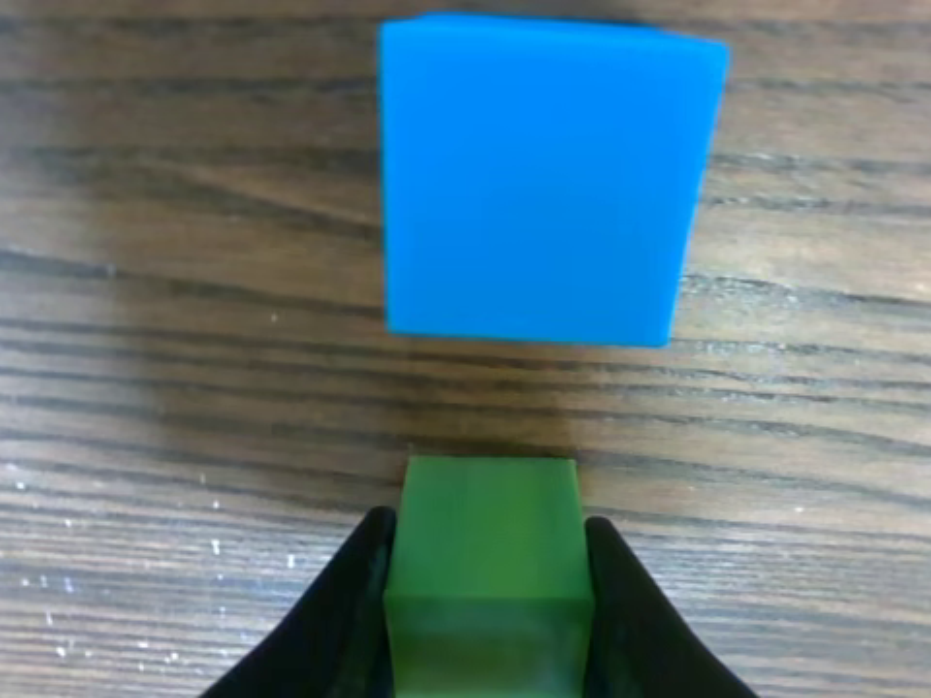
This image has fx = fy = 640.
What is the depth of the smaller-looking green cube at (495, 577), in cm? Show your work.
Real size ≈ 2.4 cm
Edge pixels: (388, 577), (588, 577)
Size in pixels = 588 - 388 = 200 px
Distance = focal length * real size / size in pixels = 640 * 2.4 / 200 = 7.7 cm
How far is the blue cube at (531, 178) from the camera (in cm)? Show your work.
Real size ≈ 2.6 cm
Edge pixels: (385, 171), (699, 188)
Size in pixels = sqrt((699 - 385)^2 + (188 - 171)^2) = 314 px
Distance = focal length * real size / size in pixels = 640 * 2.6 / 314 = 5.3 cm
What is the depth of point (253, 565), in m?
0.112
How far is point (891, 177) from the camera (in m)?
0.077
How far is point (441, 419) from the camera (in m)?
0.096
